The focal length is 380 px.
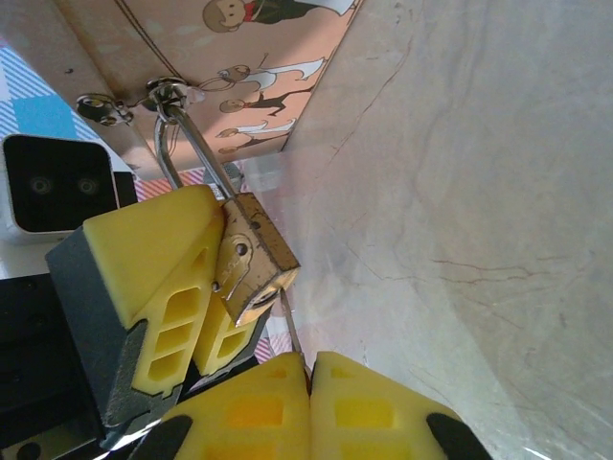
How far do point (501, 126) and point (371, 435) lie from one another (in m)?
0.056

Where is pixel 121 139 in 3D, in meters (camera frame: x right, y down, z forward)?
(-0.071, -0.036, 0.148)

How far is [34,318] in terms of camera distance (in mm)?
129

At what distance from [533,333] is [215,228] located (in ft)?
0.247

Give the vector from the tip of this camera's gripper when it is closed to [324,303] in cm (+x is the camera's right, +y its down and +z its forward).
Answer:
(1.2, 0.7, 12.8)

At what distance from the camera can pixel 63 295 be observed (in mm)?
119

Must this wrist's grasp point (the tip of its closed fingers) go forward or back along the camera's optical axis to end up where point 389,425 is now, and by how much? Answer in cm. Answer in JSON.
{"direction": "back", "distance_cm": 2.9}

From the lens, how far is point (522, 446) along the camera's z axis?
0.079m

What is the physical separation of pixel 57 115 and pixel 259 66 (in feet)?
2.277

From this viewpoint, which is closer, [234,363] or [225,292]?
[225,292]

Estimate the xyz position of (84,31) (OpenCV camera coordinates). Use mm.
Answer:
(-50, -46, 87)

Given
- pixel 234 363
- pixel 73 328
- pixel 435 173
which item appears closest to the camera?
pixel 435 173

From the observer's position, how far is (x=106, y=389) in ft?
0.339

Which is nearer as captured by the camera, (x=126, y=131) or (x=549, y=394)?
(x=549, y=394)

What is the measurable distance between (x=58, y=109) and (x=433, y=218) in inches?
29.89

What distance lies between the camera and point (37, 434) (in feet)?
0.387

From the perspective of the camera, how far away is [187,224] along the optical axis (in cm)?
10.0

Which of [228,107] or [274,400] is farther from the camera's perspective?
[228,107]

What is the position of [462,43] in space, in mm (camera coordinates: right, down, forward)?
(30, -35, 70)

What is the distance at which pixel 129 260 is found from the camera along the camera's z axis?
0.323 ft

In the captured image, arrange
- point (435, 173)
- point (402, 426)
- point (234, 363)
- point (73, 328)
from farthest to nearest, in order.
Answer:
point (234, 363)
point (73, 328)
point (435, 173)
point (402, 426)

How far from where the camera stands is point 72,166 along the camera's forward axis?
0.164m

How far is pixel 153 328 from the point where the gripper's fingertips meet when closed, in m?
0.043

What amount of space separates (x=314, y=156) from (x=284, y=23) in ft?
0.248

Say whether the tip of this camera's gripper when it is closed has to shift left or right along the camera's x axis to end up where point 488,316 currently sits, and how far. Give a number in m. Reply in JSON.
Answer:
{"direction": "right", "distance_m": 0.039}

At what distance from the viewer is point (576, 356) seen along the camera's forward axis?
0.200ft
